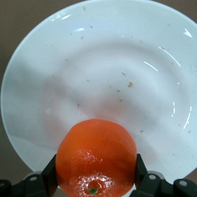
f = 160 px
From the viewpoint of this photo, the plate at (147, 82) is 16.0 centimetres away.
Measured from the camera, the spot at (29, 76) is 15.4 centimetres away.
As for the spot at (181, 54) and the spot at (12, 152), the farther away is the spot at (12, 152).
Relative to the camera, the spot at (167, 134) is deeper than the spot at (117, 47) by 2.5 centimetres.
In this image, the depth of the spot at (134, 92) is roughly 16.4 centimetres.
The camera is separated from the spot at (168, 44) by 13.6 centimetres.
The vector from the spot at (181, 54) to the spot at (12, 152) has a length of 23.3 centimetres.
